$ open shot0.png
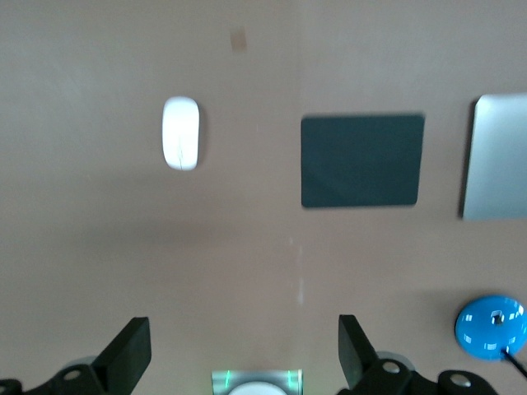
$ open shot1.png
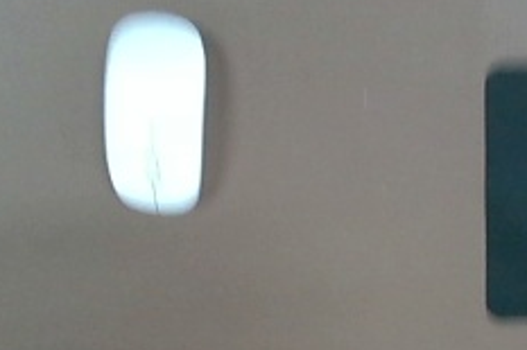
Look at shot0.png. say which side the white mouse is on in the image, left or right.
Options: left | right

left

